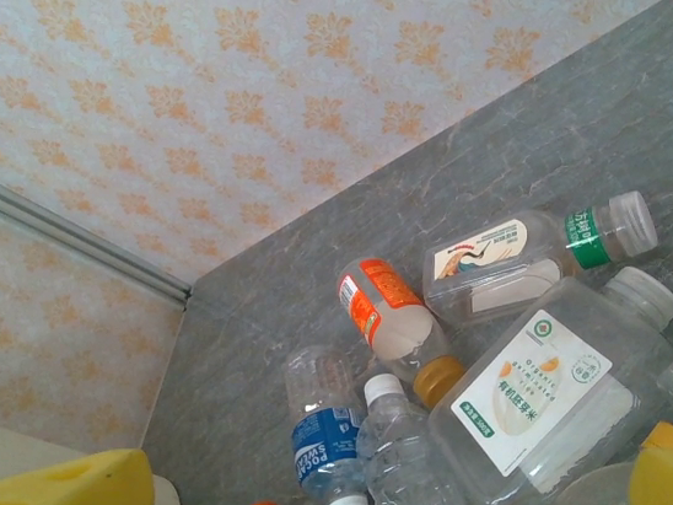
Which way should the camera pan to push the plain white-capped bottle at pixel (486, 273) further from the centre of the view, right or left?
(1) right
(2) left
2
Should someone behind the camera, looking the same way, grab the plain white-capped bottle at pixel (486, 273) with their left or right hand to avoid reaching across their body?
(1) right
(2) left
1
